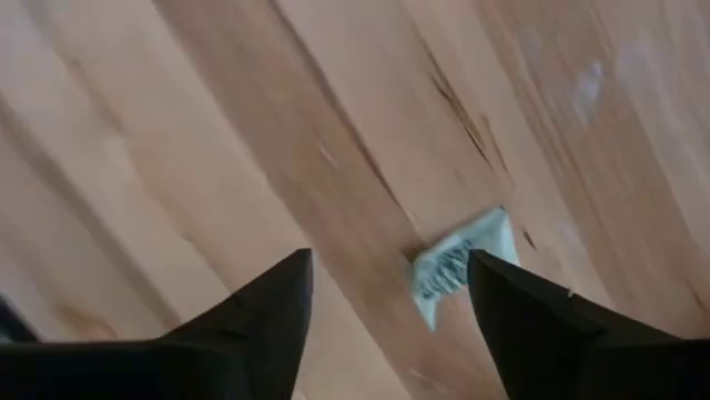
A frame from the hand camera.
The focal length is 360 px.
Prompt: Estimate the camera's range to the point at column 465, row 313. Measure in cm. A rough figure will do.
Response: 16 cm.

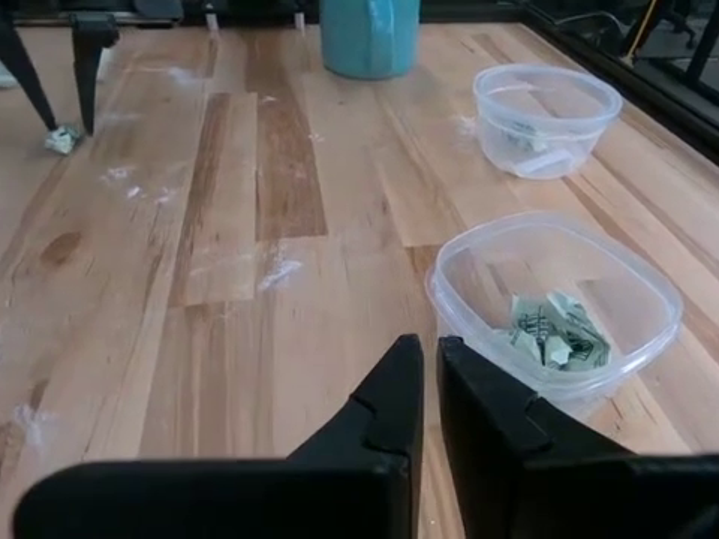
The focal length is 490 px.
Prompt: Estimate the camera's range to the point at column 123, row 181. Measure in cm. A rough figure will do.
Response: 35 cm.

